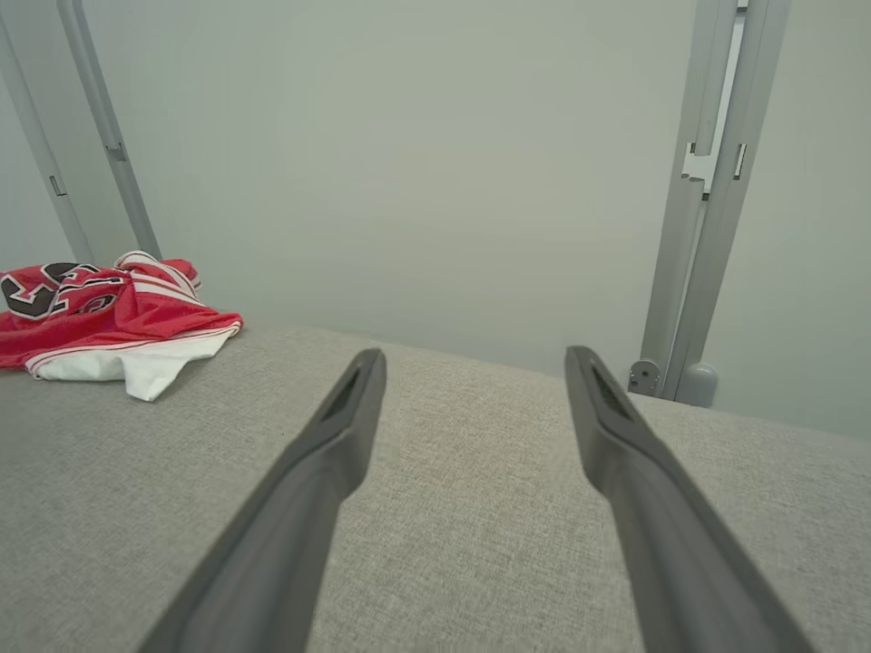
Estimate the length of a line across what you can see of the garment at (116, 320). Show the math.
Physical span ≈ 19.8 cm
Edges: (3, 297), (225, 342)
Span in pixels = √((225 − 3)² + (342 − 297)²) = 227 px
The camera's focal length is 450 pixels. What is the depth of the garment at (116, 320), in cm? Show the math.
Depth = focal length × physical span / span in pixels = 450 × 19.8 / 227 = 39.3 cm
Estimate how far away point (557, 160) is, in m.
0.525
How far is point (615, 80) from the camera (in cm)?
46.8
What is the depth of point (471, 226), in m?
0.607
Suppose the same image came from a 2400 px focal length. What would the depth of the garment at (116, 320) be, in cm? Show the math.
Depth = focal length × physical span / span in pixels = 2400 × 19.8 / 227 = 209.3 cm
